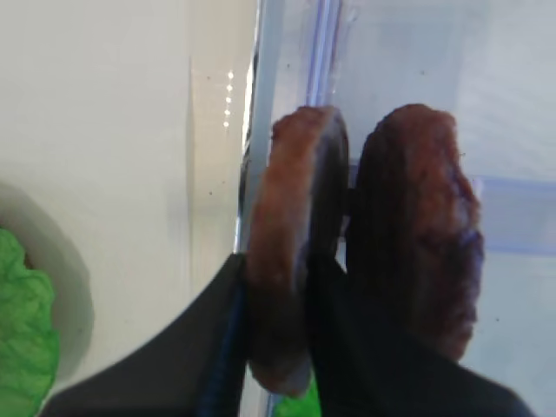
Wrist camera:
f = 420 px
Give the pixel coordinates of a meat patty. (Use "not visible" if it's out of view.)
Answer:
(291, 226)
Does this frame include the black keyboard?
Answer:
Nope.
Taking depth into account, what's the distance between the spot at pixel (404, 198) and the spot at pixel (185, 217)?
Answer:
11.0cm or so.
